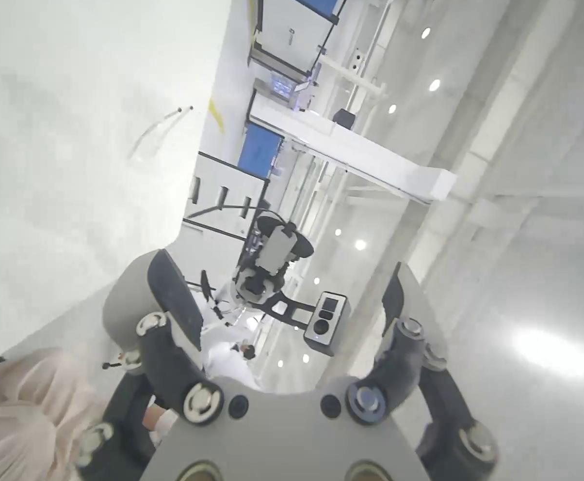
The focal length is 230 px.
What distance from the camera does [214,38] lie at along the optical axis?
0.471 meters

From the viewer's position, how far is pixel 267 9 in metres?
2.629

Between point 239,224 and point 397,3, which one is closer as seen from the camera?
point 239,224

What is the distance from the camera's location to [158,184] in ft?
1.343

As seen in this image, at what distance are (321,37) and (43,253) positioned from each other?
136.96 inches

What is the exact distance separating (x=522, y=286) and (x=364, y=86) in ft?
14.446

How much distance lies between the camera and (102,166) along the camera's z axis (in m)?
0.255

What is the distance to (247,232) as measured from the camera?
1.175m

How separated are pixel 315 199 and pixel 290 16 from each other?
11.494 feet

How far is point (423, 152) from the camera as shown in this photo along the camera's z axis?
409.9 cm

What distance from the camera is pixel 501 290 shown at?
309.9 centimetres

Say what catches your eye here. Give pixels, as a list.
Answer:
- pale thin strand (156, 124)

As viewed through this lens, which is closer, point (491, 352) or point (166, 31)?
point (166, 31)

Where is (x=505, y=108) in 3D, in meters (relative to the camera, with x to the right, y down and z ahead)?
(3.161, -1.961, 3.338)

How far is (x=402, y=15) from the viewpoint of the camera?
462.8 centimetres

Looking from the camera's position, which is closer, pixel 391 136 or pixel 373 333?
pixel 373 333

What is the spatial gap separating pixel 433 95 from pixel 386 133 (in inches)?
39.11

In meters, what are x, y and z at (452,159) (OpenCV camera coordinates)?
(2.703, -1.367, 3.820)
